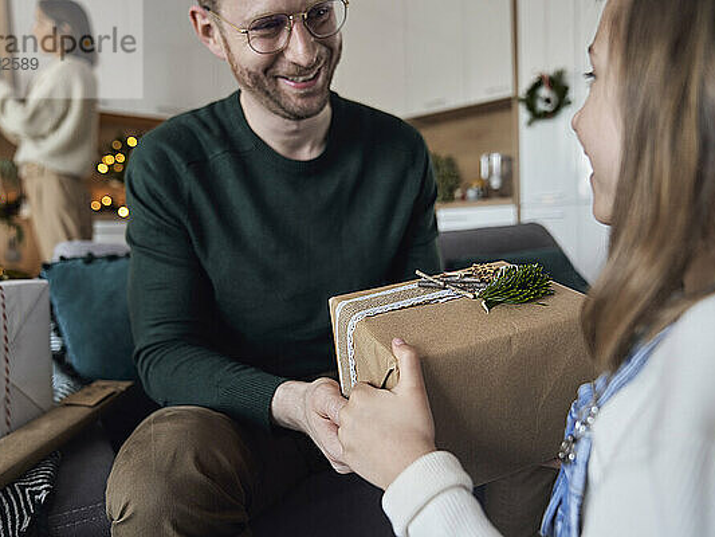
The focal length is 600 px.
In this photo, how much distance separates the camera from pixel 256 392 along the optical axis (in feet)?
2.22

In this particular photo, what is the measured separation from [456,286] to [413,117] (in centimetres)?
296

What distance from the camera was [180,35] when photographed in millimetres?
1074

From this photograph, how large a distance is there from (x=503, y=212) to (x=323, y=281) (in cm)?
254

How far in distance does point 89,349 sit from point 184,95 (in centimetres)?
53

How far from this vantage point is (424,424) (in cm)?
44

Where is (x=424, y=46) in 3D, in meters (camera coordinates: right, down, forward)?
(0.28, -0.93, 2.54)

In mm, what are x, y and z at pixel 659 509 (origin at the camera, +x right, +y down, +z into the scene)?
(157, 125, 318)

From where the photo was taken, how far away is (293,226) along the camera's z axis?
882mm

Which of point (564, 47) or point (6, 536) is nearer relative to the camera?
point (6, 536)

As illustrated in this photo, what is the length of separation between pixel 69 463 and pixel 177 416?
0.22 metres

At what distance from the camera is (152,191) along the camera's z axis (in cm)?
83

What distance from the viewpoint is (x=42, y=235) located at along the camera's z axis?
7.34 feet

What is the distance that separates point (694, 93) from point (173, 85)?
1104 mm

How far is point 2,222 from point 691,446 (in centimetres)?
266

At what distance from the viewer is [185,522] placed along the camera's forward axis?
56 cm

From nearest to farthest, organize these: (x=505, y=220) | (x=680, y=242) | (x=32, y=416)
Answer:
(x=680, y=242)
(x=32, y=416)
(x=505, y=220)

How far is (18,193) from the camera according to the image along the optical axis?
8.89ft

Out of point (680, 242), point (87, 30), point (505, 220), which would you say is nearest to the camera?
point (680, 242)

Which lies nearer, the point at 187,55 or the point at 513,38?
the point at 187,55

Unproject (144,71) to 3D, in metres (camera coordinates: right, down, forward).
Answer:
(-0.50, -0.46, 1.40)

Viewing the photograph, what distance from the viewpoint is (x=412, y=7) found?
179 cm

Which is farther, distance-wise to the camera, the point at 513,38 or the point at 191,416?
the point at 513,38
